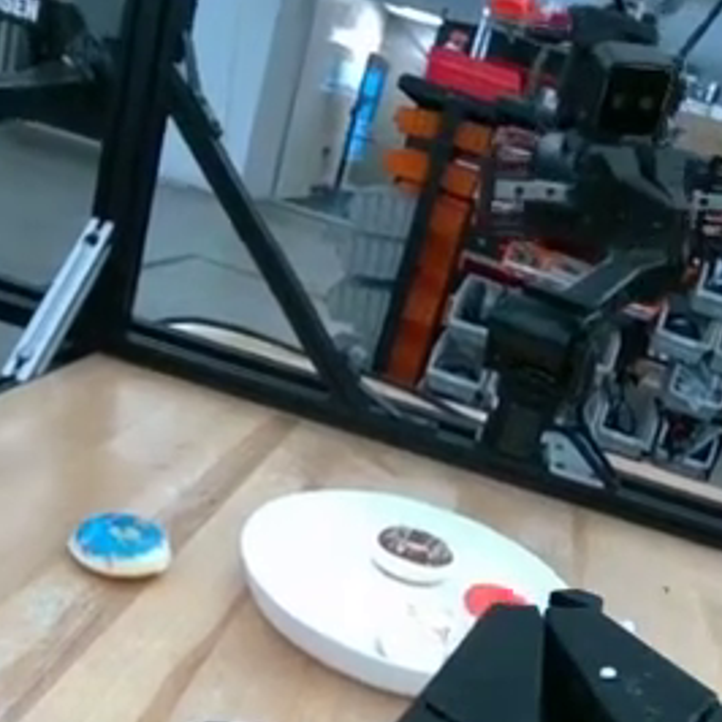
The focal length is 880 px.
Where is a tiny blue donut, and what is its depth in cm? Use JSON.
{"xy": [118, 546], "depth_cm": 44.2}
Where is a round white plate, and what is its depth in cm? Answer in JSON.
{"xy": [367, 609], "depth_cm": 46.0}
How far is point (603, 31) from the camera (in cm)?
55.1
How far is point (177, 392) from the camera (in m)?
0.685
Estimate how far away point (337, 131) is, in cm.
474.4
